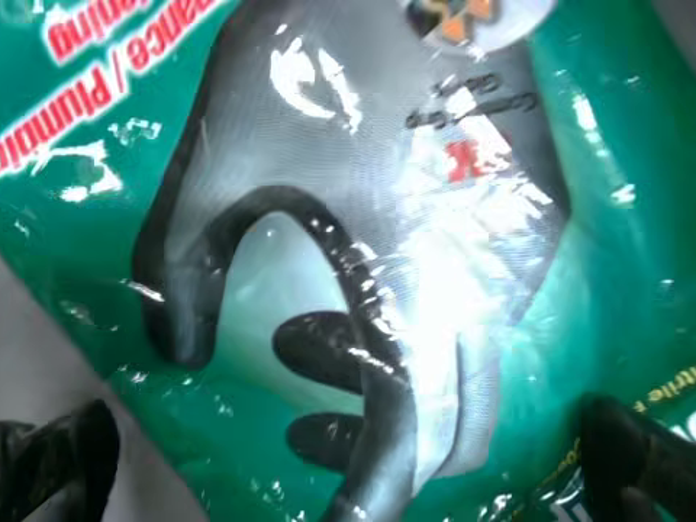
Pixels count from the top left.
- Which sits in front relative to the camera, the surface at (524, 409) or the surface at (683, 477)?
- the surface at (683, 477)
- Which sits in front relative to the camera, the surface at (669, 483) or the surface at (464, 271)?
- the surface at (669, 483)
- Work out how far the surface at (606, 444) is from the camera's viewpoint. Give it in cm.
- 8.3 cm
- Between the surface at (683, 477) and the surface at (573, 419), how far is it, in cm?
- 3.4 cm
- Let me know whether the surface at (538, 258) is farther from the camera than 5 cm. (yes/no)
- yes
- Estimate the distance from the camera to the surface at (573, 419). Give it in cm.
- 9.8 cm
